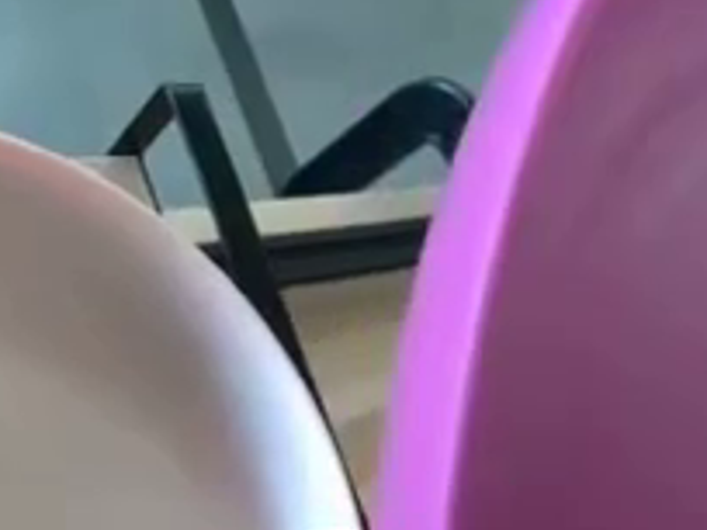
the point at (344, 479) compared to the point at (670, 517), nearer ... point at (670, 517)
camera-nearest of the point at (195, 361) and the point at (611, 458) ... point at (611, 458)
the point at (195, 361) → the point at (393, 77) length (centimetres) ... 184.5
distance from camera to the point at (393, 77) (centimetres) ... 205.2
